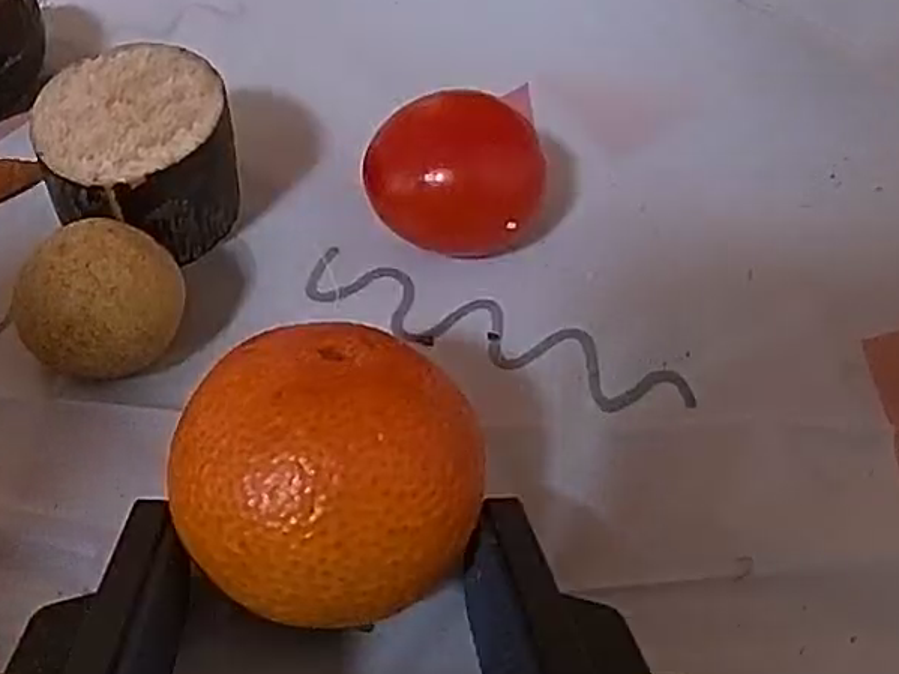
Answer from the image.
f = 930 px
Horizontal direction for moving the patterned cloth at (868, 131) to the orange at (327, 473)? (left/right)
left
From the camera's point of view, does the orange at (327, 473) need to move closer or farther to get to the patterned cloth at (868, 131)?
farther
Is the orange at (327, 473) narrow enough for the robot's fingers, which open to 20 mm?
nope
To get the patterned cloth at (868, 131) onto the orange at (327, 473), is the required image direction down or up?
down
